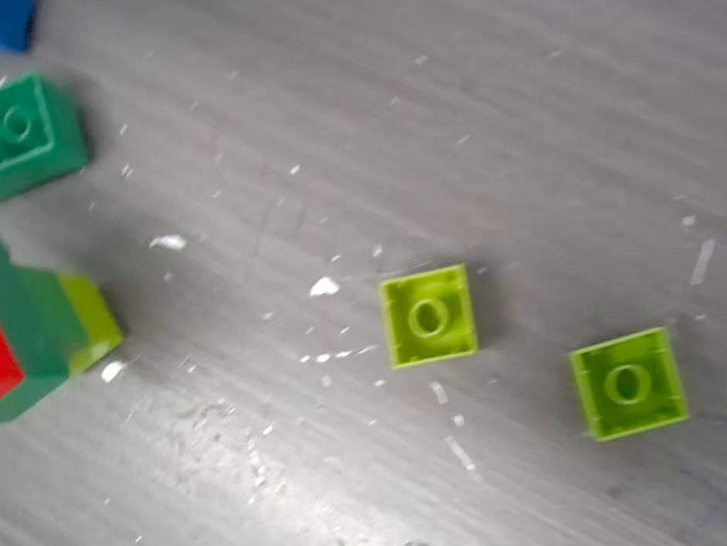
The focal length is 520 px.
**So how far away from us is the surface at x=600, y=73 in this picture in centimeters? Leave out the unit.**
21.1

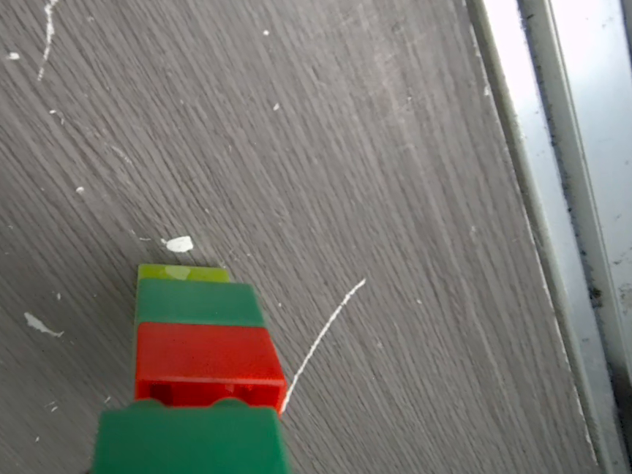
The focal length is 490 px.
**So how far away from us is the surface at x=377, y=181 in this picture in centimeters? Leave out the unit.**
18.6

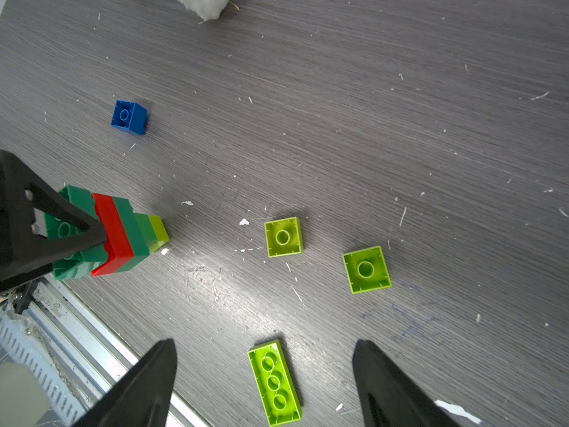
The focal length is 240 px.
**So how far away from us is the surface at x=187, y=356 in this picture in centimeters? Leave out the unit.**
26.0

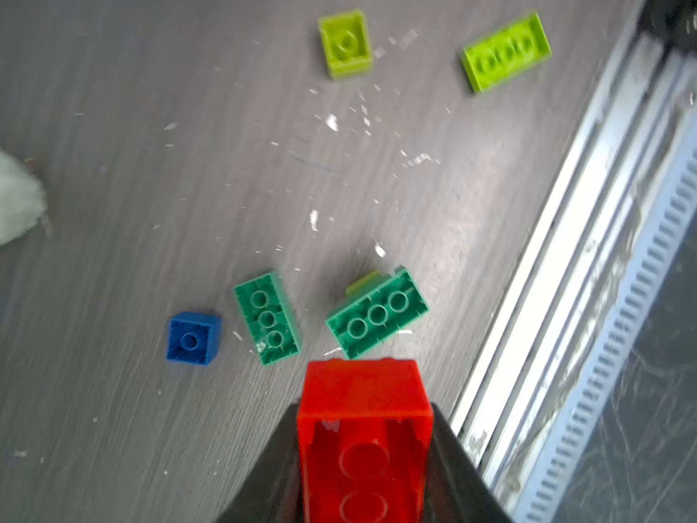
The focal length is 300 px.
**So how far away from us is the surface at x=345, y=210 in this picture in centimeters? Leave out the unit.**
25.1

